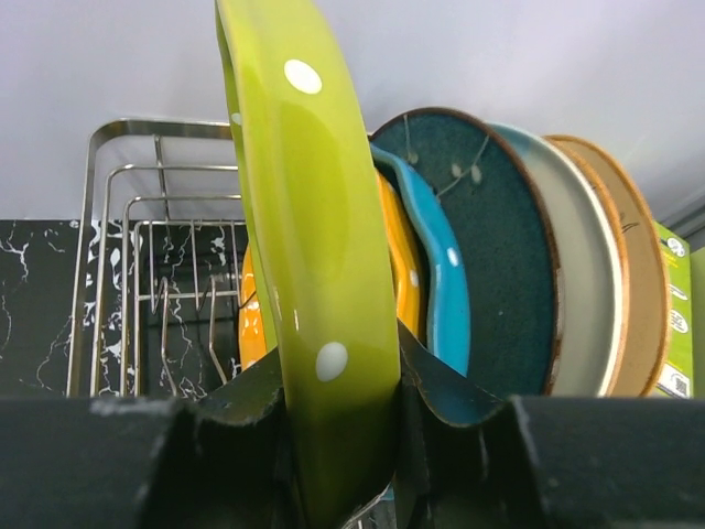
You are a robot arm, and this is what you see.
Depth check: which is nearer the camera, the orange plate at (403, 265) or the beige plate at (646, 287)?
The orange plate is nearer the lens.

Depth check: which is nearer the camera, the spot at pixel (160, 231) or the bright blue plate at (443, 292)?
The bright blue plate at (443, 292) is nearer the lens.

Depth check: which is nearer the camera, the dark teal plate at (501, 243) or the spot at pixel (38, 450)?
The spot at pixel (38, 450) is nearer the lens.

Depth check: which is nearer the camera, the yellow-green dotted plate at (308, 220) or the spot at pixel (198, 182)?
The yellow-green dotted plate at (308, 220) is nearer the lens.

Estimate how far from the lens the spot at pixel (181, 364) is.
Roughly 30.9 centimeters.

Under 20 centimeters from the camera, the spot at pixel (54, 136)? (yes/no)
No.

